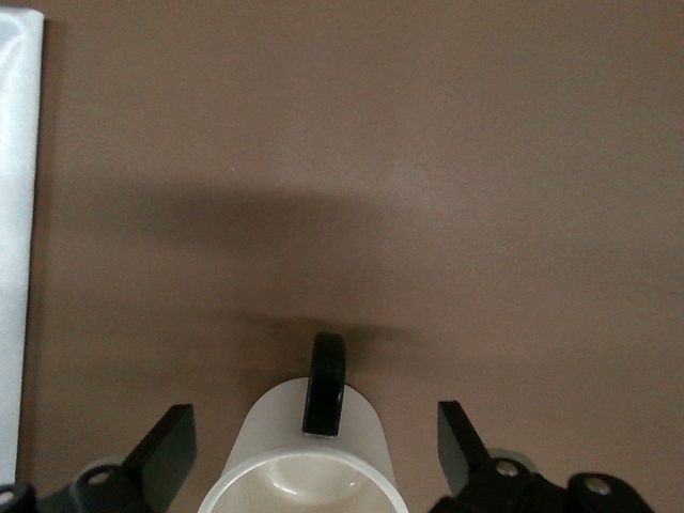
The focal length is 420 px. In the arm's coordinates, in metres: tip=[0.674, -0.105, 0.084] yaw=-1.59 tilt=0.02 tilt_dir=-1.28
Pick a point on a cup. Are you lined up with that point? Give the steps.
Cup: at (289, 448)
Spot straight below the gripper: (318, 391)
Gap right in the picture: about -0.014 m
Gap up in the picture: about -0.023 m
Picture right, in the arm's axes = (cos(yaw), sin(yaw)) = (cos(-1.59), sin(-1.59)) = (-0.019, -1.000)
Picture up, in the arm's axes = (-sin(yaw), cos(yaw)) = (1.000, -0.019)
Move = gap right * picture right + gap up * picture up = -0.014 * (-0.019, -1.000) + (-0.023) * (1.000, -0.019) = (-0.023, 0.014) m
New position = tip + move = (0.674, -0.105) + (-0.023, 0.014) = (0.651, -0.091) m
Length of the move = sqrt((-0.023)^2 + 0.014^2) = 0.027 m
Lined up (within 0.02 m)? 0.027 >= 0.02, so no
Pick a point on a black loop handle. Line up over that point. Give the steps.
Black loop handle: at (328, 358)
Spot straight below the gripper: (318, 391)
Gap right in the picture: about 0.004 m
Gap up in the picture: about 0.013 m
Picture right, in the arm's axes = (cos(yaw), sin(yaw)) = (cos(-1.59), sin(-1.59)) = (-0.019, -1.000)
Picture up, in the arm's axes = (-sin(yaw), cos(yaw)) = (1.000, -0.019)
Move = gap right * picture right + gap up * picture up = 0.004 * (-0.019, -1.000) + 0.013 * (1.000, -0.019) = (0.013, -0.004) m
New position = tip + move = (0.674, -0.105) + (0.013, -0.004) = (0.687, -0.109) m
Length of the move = sqrt(0.013^2 + (-0.004)^2) = 0.014 m
Lined up before the move (within 0.02 m)? 0.014 < 0.02, so yes
